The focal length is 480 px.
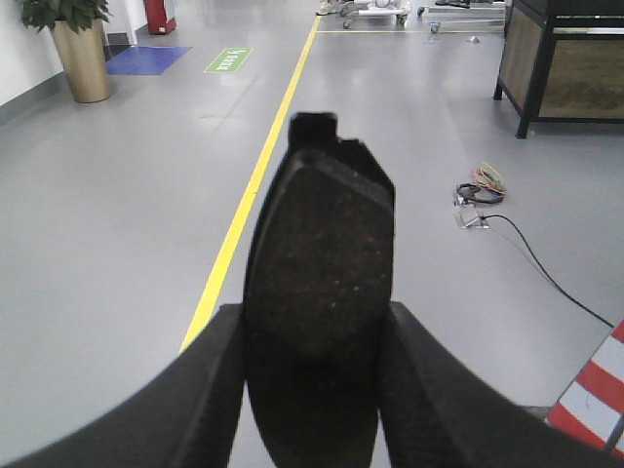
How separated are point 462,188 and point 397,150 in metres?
0.48

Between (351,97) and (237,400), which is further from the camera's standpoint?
(351,97)

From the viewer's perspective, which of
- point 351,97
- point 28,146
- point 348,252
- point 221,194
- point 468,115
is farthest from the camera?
point 351,97

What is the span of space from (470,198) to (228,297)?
1163 millimetres

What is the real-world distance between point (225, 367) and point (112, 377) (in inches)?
56.65

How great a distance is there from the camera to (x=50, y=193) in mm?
2232

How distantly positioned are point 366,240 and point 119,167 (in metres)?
2.54

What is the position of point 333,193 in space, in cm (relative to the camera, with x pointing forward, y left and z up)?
(10.9, -0.5, 0.6)

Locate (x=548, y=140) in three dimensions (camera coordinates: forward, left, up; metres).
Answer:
(2.631, -1.289, 0.423)

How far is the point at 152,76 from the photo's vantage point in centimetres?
371.3

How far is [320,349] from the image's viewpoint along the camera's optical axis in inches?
4.47

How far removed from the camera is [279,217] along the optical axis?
0.11 metres

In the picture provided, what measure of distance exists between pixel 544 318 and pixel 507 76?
1.89m

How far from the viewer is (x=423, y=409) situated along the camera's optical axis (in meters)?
0.08

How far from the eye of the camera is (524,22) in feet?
8.90

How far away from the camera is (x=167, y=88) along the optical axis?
3.46 m

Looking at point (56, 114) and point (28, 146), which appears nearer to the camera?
point (28, 146)

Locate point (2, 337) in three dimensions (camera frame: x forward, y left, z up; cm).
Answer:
(149.3, 95.1, -36.8)

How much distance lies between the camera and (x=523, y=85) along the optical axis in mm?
2655

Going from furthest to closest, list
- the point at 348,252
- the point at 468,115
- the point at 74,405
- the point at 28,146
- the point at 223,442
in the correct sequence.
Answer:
1. the point at 468,115
2. the point at 28,146
3. the point at 74,405
4. the point at 348,252
5. the point at 223,442

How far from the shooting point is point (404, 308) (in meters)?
0.12

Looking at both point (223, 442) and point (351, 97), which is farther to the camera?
point (351, 97)

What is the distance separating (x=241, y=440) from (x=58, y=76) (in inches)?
124.45
